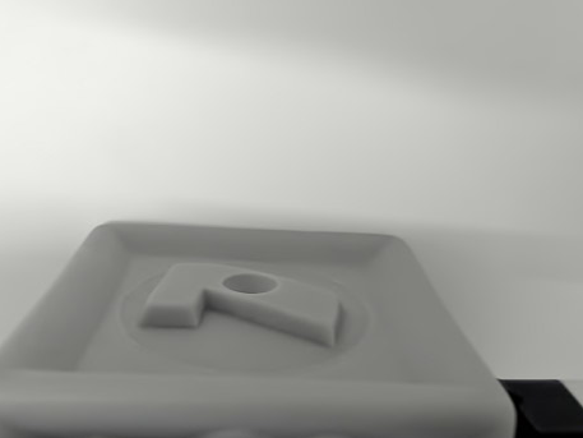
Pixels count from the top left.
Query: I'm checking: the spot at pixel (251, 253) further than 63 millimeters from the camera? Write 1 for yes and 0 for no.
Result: 1
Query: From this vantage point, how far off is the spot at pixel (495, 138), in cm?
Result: Roughly 10.9 centimeters.
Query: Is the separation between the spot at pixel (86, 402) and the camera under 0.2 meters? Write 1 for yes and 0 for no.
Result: 1
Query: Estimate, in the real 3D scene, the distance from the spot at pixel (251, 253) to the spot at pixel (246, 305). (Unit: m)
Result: Estimated: 0.022 meters.
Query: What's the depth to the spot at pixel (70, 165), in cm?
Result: The camera is 10.8 centimeters from the spot at pixel (70, 165).
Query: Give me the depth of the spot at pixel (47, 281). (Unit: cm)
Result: The depth is 11.3 centimeters.
